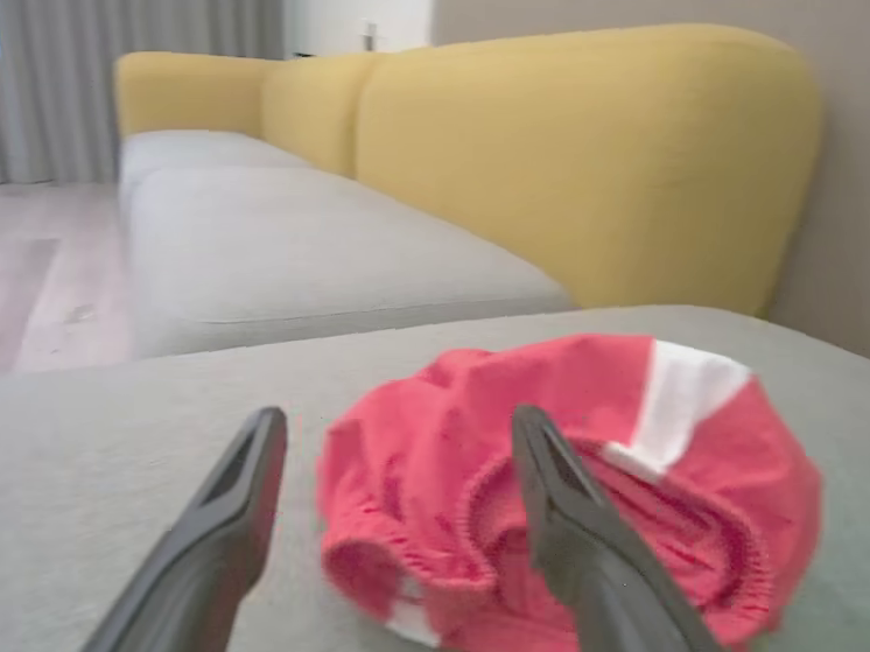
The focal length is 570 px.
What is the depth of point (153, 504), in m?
0.260
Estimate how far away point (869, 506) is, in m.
0.307
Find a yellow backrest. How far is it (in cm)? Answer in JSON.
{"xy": [610, 147], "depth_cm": 77.1}
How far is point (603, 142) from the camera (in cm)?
78.1
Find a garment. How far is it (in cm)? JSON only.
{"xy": [657, 407], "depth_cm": 20.5}
